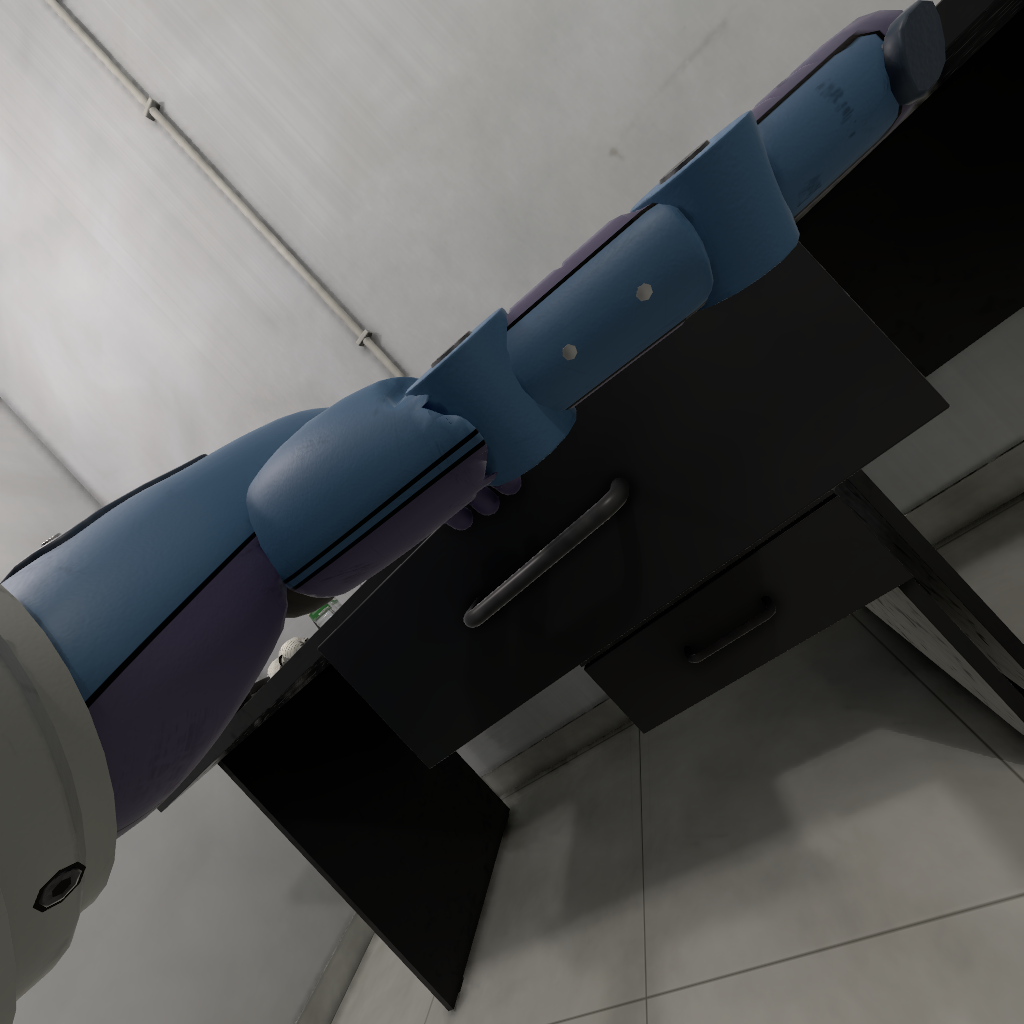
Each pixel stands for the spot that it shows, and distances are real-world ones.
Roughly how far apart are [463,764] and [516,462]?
4.873 ft

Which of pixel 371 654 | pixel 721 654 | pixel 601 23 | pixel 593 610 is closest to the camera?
pixel 593 610

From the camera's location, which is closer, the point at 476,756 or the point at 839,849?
the point at 839,849

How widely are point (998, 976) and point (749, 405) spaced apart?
68.5 cm

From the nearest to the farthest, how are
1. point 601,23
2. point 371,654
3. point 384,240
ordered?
point 371,654 < point 601,23 < point 384,240

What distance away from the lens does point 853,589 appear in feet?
1.621

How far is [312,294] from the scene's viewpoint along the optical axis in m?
1.175

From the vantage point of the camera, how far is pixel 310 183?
1.100 m

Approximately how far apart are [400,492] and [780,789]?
97.8cm

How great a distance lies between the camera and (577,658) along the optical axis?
0.884 feet

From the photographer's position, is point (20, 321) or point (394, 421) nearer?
point (394, 421)

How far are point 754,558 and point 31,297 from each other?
2.298m

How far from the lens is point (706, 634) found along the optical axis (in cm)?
54.9

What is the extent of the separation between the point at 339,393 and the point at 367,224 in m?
0.440

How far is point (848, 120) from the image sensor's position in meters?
0.054

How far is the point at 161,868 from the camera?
112.1cm

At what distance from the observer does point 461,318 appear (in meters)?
1.084

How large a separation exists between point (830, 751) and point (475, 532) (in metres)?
0.850

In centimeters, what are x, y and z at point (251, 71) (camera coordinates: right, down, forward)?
(-66.0, -111.5, 106.9)

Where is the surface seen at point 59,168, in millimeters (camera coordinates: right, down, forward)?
(-1383, -1050, 1291)

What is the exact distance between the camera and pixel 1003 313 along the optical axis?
76.6cm

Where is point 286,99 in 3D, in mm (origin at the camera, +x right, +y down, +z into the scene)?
(-568, -1039, 1064)

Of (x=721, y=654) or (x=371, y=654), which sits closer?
(x=371, y=654)
